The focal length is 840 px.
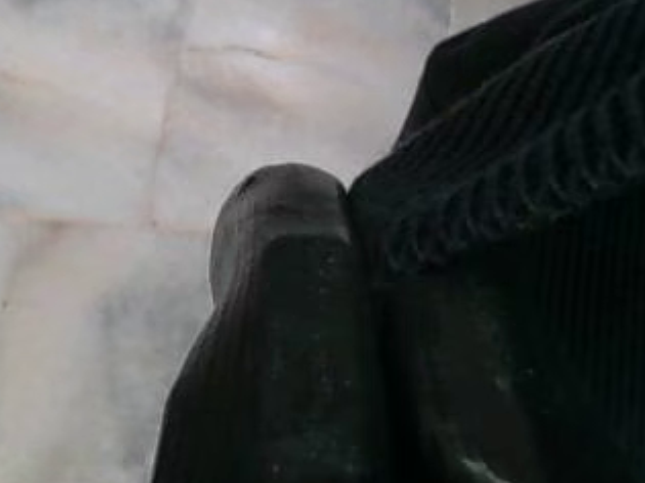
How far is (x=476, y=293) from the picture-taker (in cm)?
6.6

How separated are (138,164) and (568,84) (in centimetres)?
71.2

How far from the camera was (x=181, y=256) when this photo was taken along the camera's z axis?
2.376 ft

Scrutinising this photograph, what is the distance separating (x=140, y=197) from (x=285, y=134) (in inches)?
5.81

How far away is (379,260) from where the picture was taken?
0.070 meters

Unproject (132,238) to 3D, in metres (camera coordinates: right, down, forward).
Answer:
(-0.168, -0.003, 0.725)

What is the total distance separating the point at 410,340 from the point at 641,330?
0.159 ft

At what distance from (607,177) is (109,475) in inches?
25.79

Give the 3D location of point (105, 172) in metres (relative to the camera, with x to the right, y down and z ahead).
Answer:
(-0.198, -0.062, 0.744)

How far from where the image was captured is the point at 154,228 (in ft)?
2.396

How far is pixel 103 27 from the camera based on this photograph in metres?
0.793

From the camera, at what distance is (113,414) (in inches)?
26.63

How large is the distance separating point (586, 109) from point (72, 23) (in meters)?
0.801

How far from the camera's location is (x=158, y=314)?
705 mm

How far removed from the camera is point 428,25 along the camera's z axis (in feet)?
2.688

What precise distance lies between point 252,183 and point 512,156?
0.116 feet

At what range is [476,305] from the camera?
6.5 cm

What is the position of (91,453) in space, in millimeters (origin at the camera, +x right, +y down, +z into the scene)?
(-183, 167, 666)
